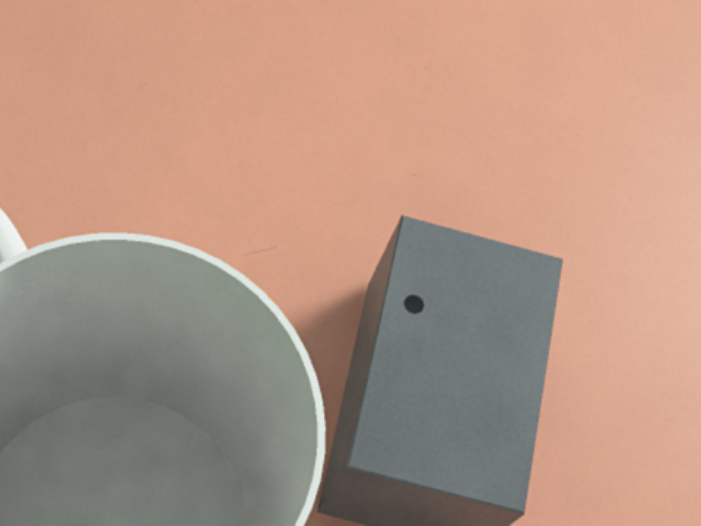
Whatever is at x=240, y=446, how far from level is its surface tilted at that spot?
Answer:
84°
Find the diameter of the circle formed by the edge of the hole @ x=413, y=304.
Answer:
0.5 cm
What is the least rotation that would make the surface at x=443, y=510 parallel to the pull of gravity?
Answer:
0°
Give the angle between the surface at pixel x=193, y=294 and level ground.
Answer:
89°
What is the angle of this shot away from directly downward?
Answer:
26°
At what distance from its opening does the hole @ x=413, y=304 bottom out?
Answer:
0.4 cm
